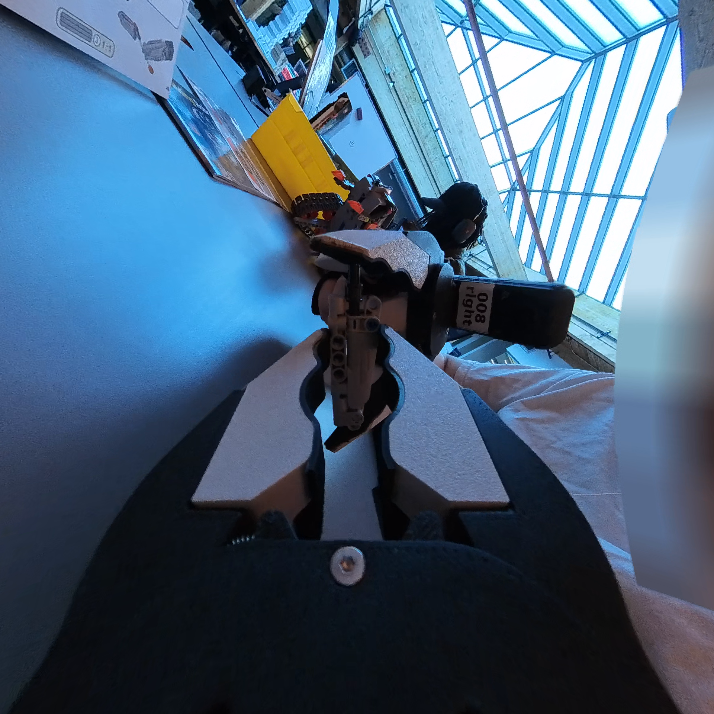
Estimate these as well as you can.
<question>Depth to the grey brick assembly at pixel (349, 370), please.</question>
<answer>Approx. 14.0 cm.</answer>
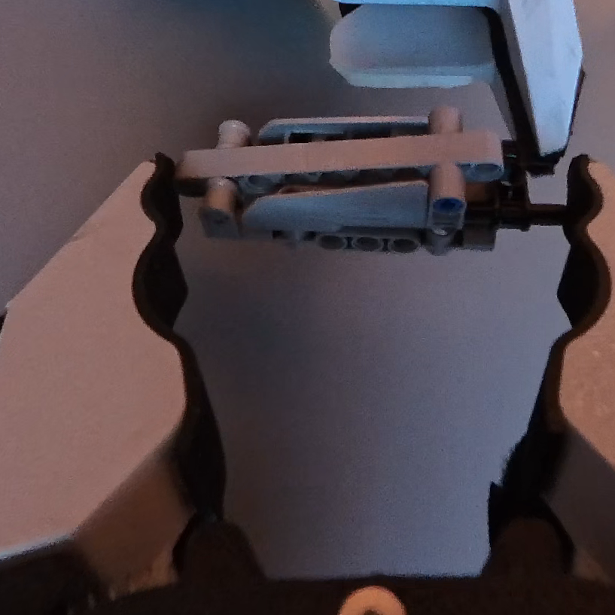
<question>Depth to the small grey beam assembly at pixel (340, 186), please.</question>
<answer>Approx. 12.5 cm.</answer>
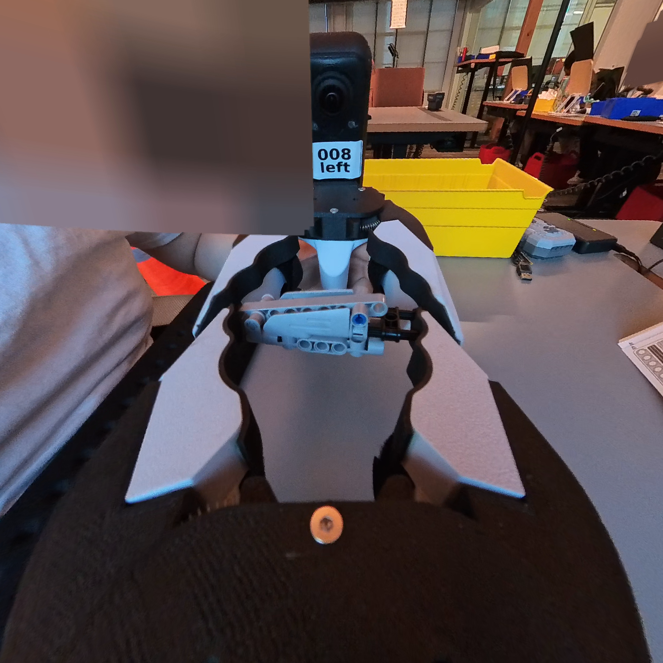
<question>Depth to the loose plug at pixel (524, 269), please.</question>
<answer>Approx. 39.7 cm.</answer>
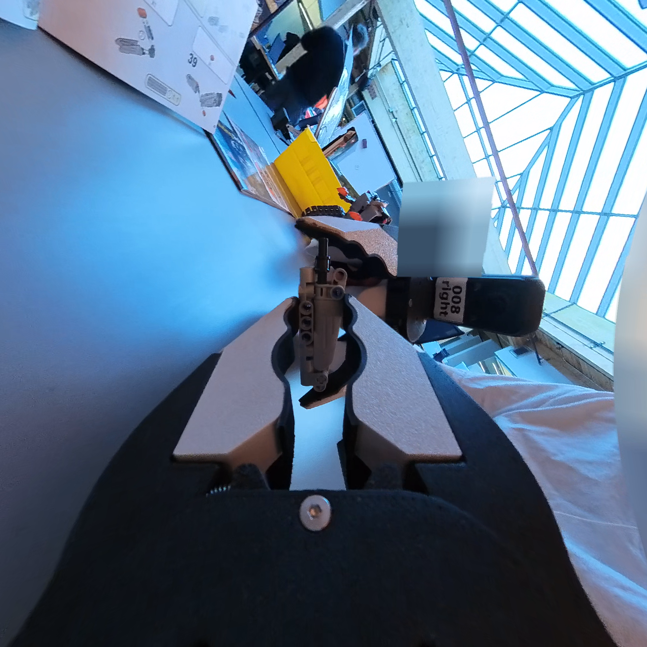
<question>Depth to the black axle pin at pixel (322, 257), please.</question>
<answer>Approx. 13.4 cm.</answer>
